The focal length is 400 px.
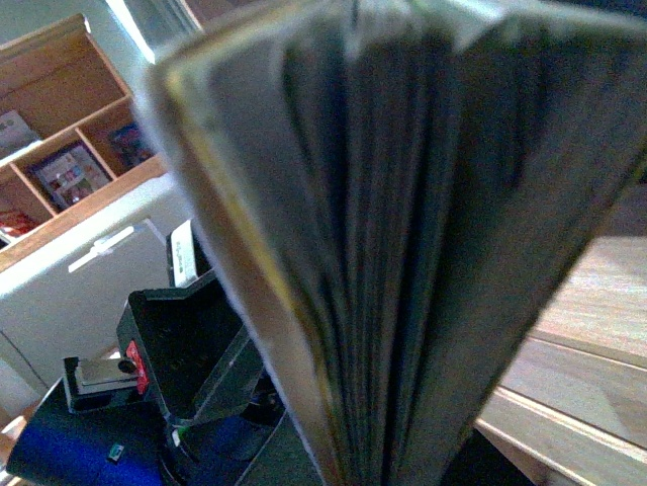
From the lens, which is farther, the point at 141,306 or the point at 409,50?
the point at 141,306

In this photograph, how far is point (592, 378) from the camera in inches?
17.11

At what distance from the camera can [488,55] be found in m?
0.071

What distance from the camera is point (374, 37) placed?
0.068 m

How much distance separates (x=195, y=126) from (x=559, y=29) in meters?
0.068

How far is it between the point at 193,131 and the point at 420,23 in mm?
44

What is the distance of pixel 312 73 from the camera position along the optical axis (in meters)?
0.068

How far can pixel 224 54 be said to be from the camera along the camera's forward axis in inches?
2.79

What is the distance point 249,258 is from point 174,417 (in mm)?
96

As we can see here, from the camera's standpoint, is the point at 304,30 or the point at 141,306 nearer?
the point at 304,30

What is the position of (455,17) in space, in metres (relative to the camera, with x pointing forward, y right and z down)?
(0.073, 0.024, -0.042)

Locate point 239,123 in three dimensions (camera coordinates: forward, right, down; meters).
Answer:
(0.069, -0.015, -0.021)

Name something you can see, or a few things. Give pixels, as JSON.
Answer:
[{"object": "thick book", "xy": [404, 204]}]

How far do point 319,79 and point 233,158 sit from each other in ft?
0.065

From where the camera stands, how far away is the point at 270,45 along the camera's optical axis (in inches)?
2.75

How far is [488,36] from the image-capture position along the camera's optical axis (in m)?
0.071

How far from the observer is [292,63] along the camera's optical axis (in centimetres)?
6.9
